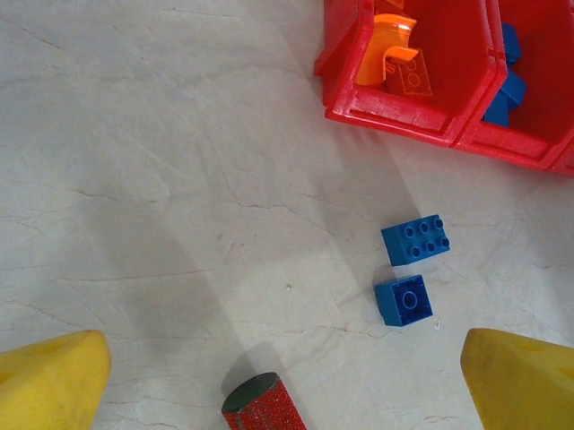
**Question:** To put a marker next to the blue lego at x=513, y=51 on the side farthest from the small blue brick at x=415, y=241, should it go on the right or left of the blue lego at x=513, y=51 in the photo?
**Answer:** Right

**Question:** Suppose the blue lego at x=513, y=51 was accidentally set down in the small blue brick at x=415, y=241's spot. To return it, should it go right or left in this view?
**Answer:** Right

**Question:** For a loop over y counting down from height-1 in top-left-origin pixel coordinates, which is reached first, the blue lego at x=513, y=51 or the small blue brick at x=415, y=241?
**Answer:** The small blue brick

